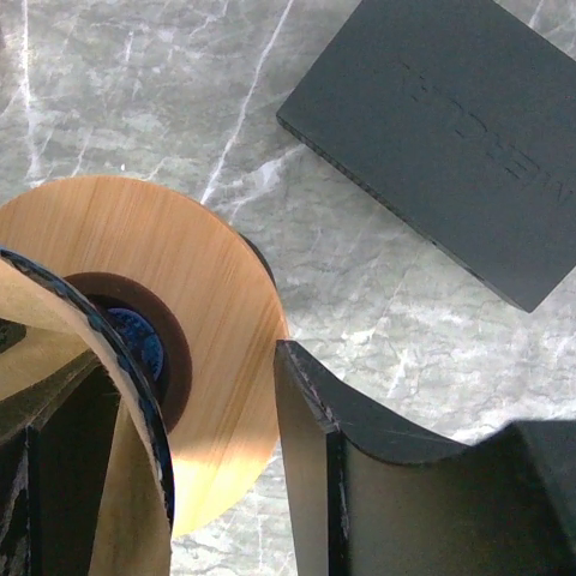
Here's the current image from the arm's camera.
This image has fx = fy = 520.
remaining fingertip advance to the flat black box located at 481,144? Roughly 0.128m ahead of the tips.
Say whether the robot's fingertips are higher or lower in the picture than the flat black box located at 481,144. The robot's fingertips are lower in the picture.
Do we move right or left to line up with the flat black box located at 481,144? Hmm, right.
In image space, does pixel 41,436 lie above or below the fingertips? Pixel 41,436 appears below the fingertips in the photo.
